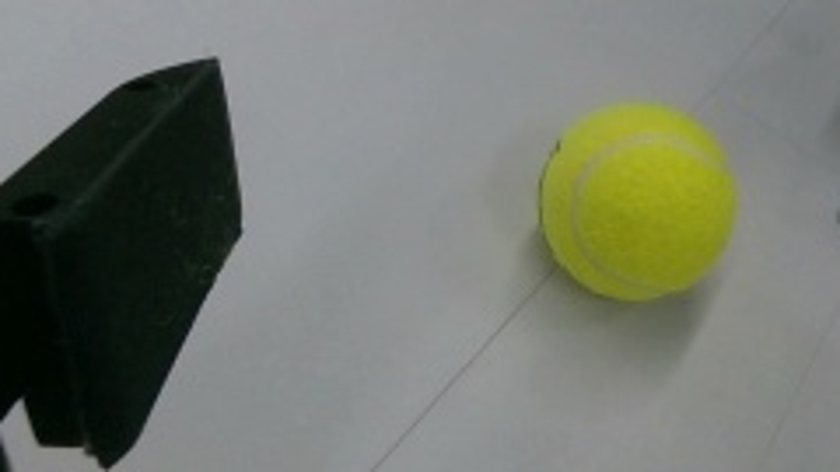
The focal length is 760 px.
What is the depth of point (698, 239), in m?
0.234
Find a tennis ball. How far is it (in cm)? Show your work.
Pixel: (638, 194)
Opposite edges: (540, 202), (736, 202)
Span in the image = 736 - 540 = 196 px
Actual span ≈ 6.2 cm
Distance from the camera = focal length · actual span / span in the image = 760 · 6.2 / 196 = 24.0 cm
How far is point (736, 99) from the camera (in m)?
0.363
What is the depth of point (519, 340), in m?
0.255
